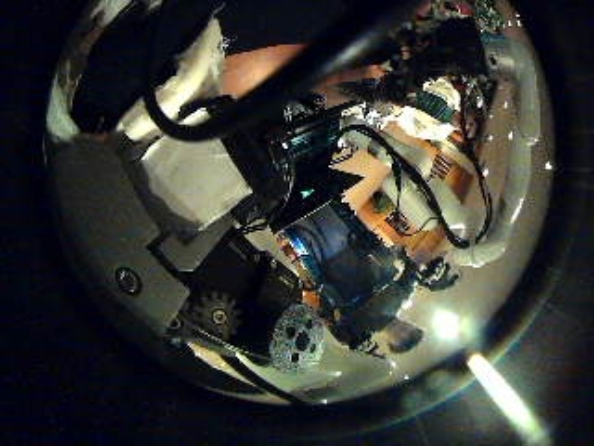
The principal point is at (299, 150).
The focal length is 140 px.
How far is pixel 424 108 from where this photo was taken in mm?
815

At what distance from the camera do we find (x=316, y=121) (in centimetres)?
43.0

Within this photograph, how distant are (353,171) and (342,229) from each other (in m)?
1.91

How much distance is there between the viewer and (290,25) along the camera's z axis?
195mm

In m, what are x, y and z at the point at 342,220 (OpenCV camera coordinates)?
(0.257, 0.414, 0.762)

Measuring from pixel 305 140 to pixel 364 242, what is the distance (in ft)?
2.12

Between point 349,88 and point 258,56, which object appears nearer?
point 258,56

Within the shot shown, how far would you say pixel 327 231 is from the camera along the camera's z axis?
726 millimetres

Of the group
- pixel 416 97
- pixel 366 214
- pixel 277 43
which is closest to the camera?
pixel 277 43

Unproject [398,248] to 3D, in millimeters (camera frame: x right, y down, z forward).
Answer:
(481, 473, 496)

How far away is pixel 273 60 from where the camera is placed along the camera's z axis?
0.23m

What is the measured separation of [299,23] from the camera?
199 millimetres

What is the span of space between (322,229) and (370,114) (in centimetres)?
128.4

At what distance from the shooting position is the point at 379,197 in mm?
4168

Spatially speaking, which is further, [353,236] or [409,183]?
[353,236]

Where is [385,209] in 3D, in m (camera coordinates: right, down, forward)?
(2.696, 1.834, 3.771)

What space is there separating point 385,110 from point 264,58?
93.5 centimetres

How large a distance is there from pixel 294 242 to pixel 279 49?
2.664 feet

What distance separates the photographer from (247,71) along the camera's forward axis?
21.7 cm

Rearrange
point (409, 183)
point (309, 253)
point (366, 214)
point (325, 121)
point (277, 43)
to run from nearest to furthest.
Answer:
point (277, 43)
point (409, 183)
point (325, 121)
point (309, 253)
point (366, 214)

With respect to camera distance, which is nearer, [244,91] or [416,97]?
[244,91]

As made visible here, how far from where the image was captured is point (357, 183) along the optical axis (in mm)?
432

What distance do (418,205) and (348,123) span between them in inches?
13.45
